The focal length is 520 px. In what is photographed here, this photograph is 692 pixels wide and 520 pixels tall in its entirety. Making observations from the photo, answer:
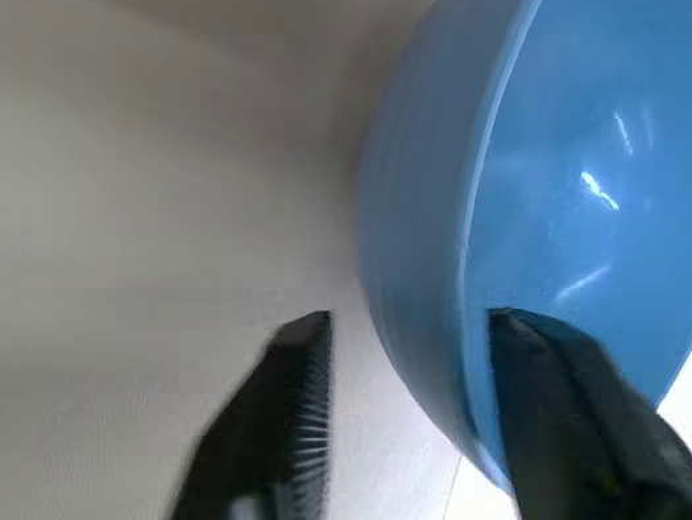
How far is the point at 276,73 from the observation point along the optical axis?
0.105 meters

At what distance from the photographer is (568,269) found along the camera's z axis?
172 mm

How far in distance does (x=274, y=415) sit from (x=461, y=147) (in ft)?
0.145

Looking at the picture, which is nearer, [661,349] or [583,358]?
[583,358]

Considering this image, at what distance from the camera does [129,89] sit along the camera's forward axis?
0.090 m

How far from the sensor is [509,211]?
16.5 cm

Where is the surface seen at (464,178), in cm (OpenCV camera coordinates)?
(1.6, -1.1, 7.1)

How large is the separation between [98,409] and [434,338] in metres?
0.066

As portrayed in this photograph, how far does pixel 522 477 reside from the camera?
0.079m

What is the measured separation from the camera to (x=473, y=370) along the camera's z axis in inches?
3.30

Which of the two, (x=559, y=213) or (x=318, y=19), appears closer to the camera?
(x=318, y=19)

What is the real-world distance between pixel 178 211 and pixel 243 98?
0.084 ft

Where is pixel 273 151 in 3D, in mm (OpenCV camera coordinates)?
(-15, -23, 109)

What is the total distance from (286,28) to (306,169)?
1.12 inches

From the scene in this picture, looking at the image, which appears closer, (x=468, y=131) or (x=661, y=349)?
(x=468, y=131)

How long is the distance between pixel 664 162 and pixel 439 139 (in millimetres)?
123

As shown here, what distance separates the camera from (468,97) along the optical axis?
7.2 cm

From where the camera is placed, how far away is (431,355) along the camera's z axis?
8.7 cm

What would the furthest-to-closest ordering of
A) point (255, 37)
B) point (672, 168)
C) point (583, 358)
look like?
point (672, 168) > point (255, 37) > point (583, 358)

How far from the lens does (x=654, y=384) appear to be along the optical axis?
0.160m

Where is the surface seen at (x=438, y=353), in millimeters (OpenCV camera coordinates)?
(15, 15, 85)

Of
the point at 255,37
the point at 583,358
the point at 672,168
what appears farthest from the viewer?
the point at 672,168
